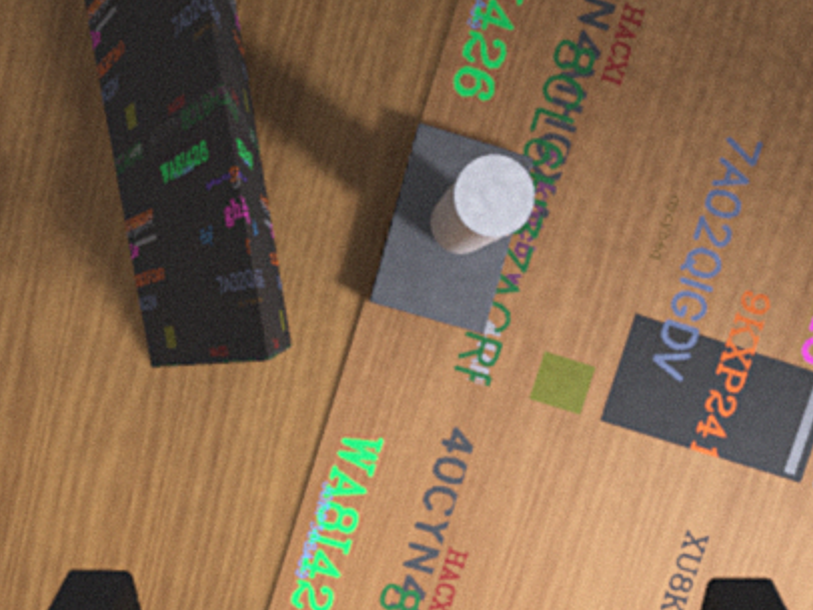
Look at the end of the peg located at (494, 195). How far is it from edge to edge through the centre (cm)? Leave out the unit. 2.0
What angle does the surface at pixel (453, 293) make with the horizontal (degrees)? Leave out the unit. 0
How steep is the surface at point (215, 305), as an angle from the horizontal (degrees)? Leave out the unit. 56
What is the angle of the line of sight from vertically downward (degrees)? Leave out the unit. 3
